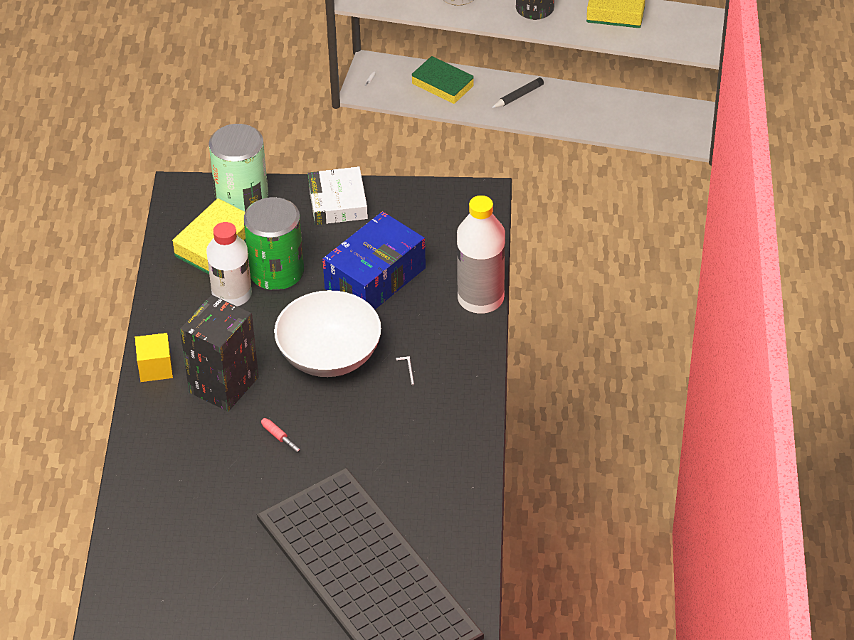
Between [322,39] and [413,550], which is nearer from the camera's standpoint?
[413,550]

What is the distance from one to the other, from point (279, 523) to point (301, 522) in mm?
27

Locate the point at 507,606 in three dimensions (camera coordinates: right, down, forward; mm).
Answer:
(132, 469, 3688)

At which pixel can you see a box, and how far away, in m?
(376,260), 2.981 m

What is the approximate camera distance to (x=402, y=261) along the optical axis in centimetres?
299.5

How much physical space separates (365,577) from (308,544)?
87mm

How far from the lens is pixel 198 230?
3063mm

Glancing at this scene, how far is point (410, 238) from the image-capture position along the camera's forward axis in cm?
300.8

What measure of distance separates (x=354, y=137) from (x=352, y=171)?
4.302 feet

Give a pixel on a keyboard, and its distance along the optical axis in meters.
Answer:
(364, 565), 2.705 meters

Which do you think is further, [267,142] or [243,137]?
[267,142]

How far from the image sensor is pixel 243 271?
2.974 meters

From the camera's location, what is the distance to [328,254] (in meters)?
2.991

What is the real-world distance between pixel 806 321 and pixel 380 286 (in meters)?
1.346

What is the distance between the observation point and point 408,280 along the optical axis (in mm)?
3033

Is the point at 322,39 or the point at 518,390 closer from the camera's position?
the point at 518,390

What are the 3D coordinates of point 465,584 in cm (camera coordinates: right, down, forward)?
(4.6, 31.6, 270.1)

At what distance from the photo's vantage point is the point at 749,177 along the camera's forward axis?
8.641 feet

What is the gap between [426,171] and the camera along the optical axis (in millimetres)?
4379
